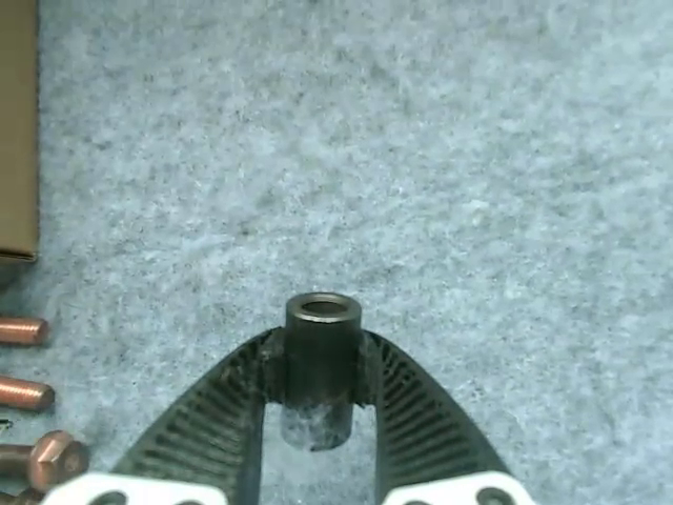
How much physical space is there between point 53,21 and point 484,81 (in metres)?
0.182

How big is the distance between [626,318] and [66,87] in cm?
22.8

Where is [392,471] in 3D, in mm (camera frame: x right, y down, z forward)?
(7, 37, 81)

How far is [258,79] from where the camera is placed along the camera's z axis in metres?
0.183

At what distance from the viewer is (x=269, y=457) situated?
0.163 meters

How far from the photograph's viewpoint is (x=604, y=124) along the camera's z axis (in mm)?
160

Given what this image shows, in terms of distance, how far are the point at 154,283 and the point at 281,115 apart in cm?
7.9

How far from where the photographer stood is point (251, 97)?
182 mm

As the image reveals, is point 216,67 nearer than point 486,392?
No

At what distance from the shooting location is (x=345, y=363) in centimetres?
11.1

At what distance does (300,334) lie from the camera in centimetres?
10.8

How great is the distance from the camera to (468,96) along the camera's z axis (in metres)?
0.169

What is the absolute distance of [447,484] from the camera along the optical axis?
0.074 m

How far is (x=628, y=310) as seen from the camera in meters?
0.152

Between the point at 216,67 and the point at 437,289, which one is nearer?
the point at 437,289

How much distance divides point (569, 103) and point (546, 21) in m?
0.032

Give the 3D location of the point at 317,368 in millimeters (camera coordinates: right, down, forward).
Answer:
(-7, 27, 109)

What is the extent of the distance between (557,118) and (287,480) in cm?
15.4

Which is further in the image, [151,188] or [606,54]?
[151,188]

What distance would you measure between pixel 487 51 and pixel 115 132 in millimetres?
146

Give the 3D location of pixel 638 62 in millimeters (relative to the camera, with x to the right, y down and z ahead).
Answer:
(99, -65, 161)
